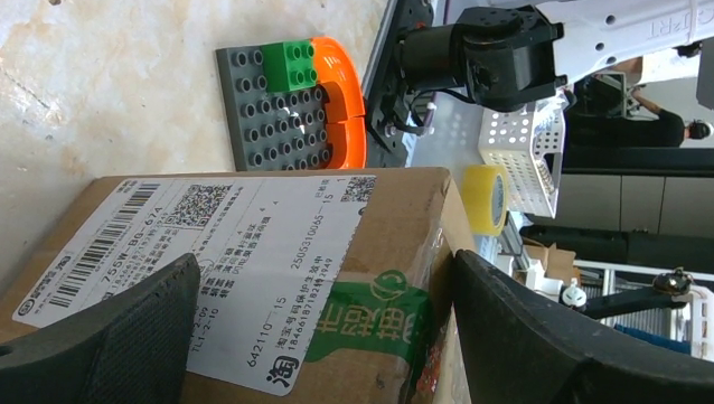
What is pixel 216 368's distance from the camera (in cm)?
12.8

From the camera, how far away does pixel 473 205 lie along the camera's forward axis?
70.4cm

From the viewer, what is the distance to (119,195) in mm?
209

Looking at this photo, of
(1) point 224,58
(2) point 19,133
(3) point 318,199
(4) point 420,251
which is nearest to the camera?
(4) point 420,251

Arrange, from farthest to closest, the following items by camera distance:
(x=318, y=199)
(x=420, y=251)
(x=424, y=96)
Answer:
(x=424, y=96) → (x=318, y=199) → (x=420, y=251)

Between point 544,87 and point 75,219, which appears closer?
point 75,219

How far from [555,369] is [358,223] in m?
0.07

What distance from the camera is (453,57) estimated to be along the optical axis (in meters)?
0.47

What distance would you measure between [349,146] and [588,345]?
319mm

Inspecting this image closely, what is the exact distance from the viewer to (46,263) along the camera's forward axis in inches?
7.73

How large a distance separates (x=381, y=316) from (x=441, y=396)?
1.33 inches

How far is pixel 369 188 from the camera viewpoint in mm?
152

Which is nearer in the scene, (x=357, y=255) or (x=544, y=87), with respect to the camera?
(x=357, y=255)

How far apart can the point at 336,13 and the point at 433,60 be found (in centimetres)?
11.4

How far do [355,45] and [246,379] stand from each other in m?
0.37

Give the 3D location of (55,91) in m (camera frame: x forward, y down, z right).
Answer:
(0.211, -0.051, -0.138)

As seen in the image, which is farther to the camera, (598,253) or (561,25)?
(598,253)

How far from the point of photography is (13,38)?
194 millimetres

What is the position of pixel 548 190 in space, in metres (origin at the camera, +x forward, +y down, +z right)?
(0.846, -0.019, 0.326)

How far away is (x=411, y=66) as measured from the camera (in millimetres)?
487

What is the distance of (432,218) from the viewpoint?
0.14m

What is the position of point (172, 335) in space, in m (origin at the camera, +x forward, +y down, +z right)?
(0.117, 0.033, -0.046)

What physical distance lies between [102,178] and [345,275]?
15.6 centimetres
